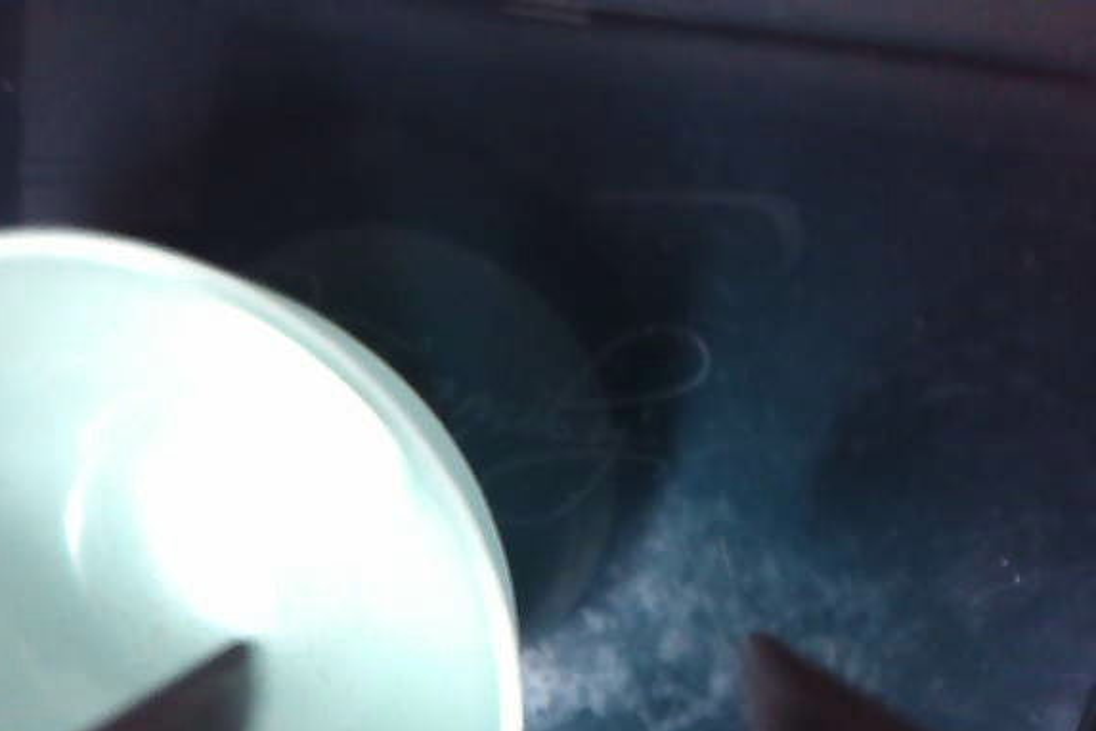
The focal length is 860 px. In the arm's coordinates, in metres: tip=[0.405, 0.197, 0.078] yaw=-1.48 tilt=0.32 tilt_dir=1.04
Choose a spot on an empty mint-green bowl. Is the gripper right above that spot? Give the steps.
Empty mint-green bowl: pixel (159, 576)
Where the gripper would land: (506, 664)
Gap right in the picture: about -0.072 m
Gap up in the picture: about -0.001 m
Picture right, in the arm's axes = (cos(yaw), sin(yaw)) = (cos(-1.48), sin(-1.48)) = (0.091, -0.996)
Picture up, in the arm's axes = (-sin(yaw), cos(yaw)) = (0.996, 0.091)
Move = gap right * picture right + gap up * picture up = -0.072 * (0.091, -0.996) + (-0.001) * (0.996, 0.091) = (-0.008, 0.072) m
Target = tip + move = (0.405, 0.197) + (-0.008, 0.072) = (0.397, 0.269) m
Length of the move = sqrt((-0.008)^2 + 0.072^2) = 0.072 m
Lined up (within 0.02 m)? 0.072 >= 0.02, so no
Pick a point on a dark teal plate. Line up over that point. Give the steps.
Dark teal plate: pixel (197, 555)
Where the gripper would land: (506, 664)
Gap right in the picture: about -0.066 m
Gap up in the picture: about 0.003 m
Picture right, in the arm's axes = (cos(yaw), sin(yaw)) = (cos(-1.48), sin(-1.48)) = (0.091, -0.996)
Picture up, in the arm's axes = (-sin(yaw), cos(yaw)) = (0.996, 0.091)
Move = gap right * picture right + gap up * picture up = -0.066 * (0.091, -0.996) + 0.003 * (0.996, 0.091) = (-0.003, 0.066) m
Target = tip + move = (0.405, 0.197) + (-0.003, 0.066) = (0.402, 0.263) m
Length of the move = sqrt((-0.003)^2 + 0.066^2) = 0.066 m
Already lined up (within 0.02 m)? 0.066 >= 0.02, so no
